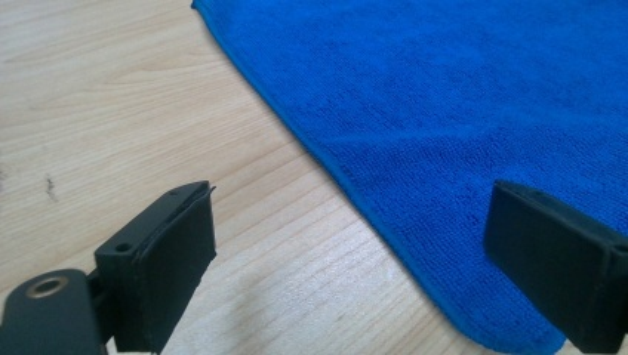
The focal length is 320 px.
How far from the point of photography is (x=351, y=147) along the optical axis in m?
0.16

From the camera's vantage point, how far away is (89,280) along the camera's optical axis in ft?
0.20

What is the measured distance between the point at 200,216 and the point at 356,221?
78 millimetres

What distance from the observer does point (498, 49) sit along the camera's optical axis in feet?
0.69

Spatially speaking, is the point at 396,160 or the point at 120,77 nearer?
the point at 396,160

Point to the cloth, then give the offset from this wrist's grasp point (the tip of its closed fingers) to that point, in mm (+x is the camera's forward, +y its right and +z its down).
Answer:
[458, 89], offset (74, 75, -59)

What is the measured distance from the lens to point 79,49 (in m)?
0.21

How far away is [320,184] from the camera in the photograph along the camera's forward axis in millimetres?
153

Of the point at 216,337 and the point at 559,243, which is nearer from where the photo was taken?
the point at 559,243

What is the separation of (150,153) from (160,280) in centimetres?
11.5

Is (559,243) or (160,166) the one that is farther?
(160,166)

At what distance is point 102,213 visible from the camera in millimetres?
143

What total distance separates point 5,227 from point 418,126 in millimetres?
199

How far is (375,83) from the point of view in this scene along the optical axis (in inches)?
7.49

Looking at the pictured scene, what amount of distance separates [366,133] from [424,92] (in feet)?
0.16

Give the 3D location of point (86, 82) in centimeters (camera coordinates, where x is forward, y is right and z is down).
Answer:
(19.3, -13.8, -5.8)

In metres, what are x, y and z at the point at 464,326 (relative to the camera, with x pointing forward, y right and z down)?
(0.117, 0.055, 0.055)

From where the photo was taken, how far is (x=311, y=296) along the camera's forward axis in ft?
0.41
